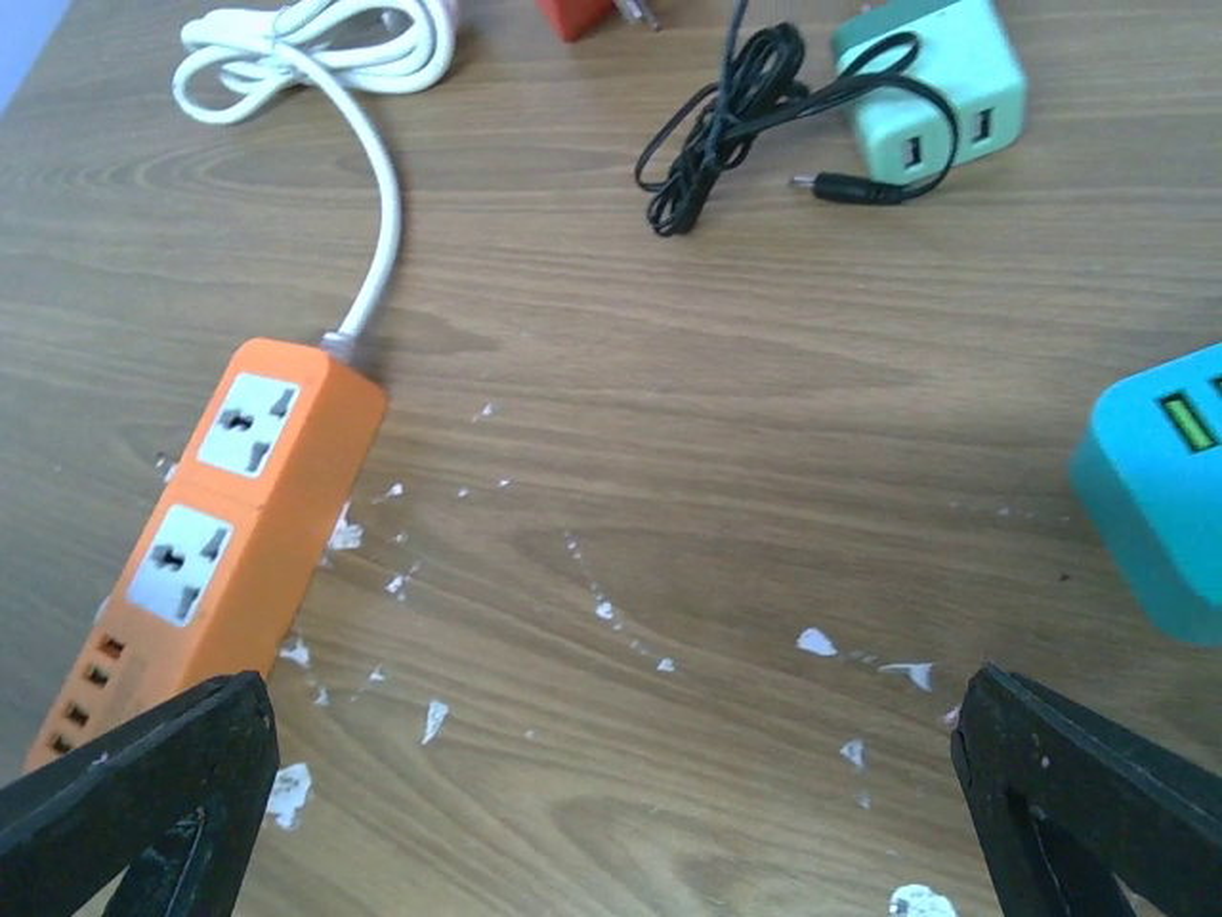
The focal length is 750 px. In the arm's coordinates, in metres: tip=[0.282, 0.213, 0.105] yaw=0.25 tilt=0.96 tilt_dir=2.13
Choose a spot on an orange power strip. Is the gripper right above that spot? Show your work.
Orange power strip: at (201, 606)
Where the gripper would land: (780, 757)
Offset right in the picture: about -0.166 m
Offset up in the picture: about 0.045 m
Picture right, in the arm's axes = (cos(yaw), sin(yaw)) = (cos(0.25), sin(0.25)) = (0.969, 0.247)
Picture up, in the arm's axes = (-sin(yaw), cos(yaw)) = (-0.247, 0.969)
Move = offset right * picture right + offset up * picture up = -0.166 * (0.969, 0.247) + 0.045 * (-0.247, 0.969) = (-0.172, 0.003) m
Goal = tip + move = (0.282, 0.213) + (-0.172, 0.003) = (0.110, 0.216) m
Length of the move = sqrt((-0.172)^2 + 0.003^2) = 0.172 m
Lined up (within 0.02 m)? 0.172 >= 0.02, so no
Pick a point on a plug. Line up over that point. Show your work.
Plug: at (1148, 459)
Where the gripper would land: (780, 757)
Offset right in the picture: about 0.081 m
Offset up in the picture: about 0.048 m
Picture right, in the arm's axes = (cos(yaw), sin(yaw)) = (cos(0.25), sin(0.25)) = (0.969, 0.247)
Picture up, in the arm's axes = (-sin(yaw), cos(yaw)) = (-0.247, 0.969)
Move = offset right * picture right + offset up * picture up = 0.081 * (0.969, 0.247) + 0.048 * (-0.247, 0.969) = (0.067, 0.067) m
Goal = tip + move = (0.282, 0.213) + (0.067, 0.067) = (0.349, 0.280) m
Length of the move = sqrt(0.067^2 + 0.067^2) = 0.095 m
Lined up to begin with (within 0.02 m)? 0.095 >= 0.02, so no
